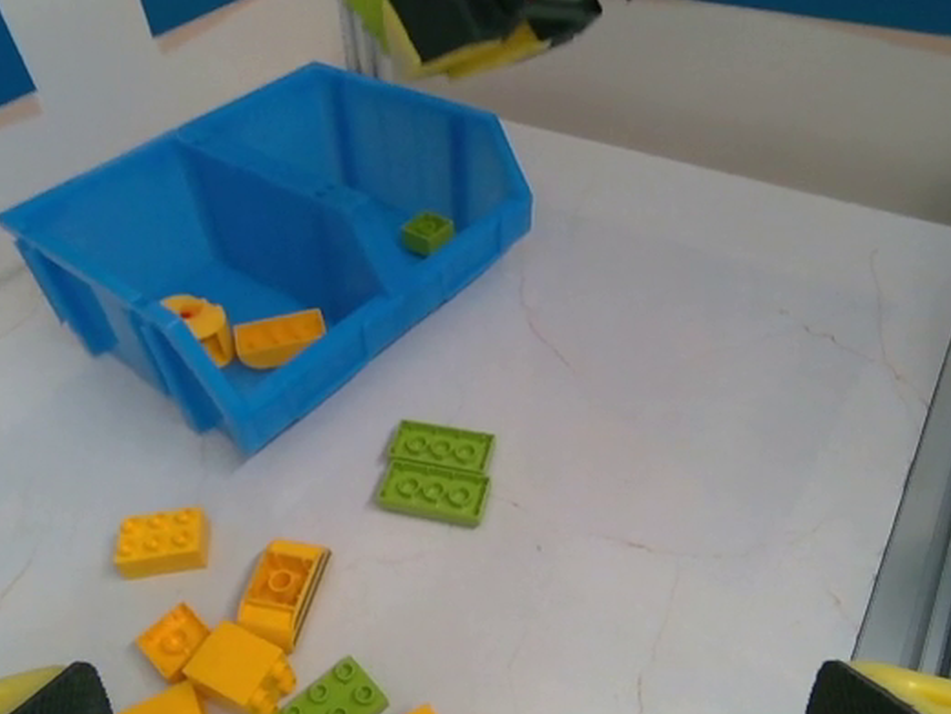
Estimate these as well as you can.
Please work out how wide the orange-yellow brick located at [236, 667] is. Answer in cm. Reply in plain English.
=> I'd estimate 3.3 centimetres.
What distance separates the green brick located at [334, 709] from the camera, in cm? Reply in plain English.
=> I'd say 34.6 centimetres.
Guess the length of the orange-yellow brick located at [236, 667]. Answer in cm. Reply in plain English.
=> Best guess, 4.8 centimetres.
Estimate, in the real 3D scene, the distance from the orange-yellow brick located at [236, 667] to the green brick located at [334, 709]. Answer in cm. Reply in plain English.
=> About 5.2 centimetres, straight-line.
